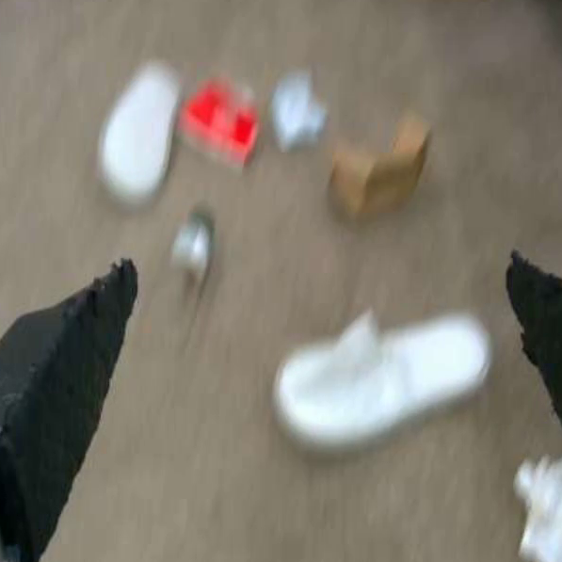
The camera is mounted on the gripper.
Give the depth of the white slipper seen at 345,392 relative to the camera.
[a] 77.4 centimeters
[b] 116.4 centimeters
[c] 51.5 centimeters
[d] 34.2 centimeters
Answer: [c]
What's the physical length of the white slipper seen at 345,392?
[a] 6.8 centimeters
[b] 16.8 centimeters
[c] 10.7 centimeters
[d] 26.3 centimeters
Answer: [d]
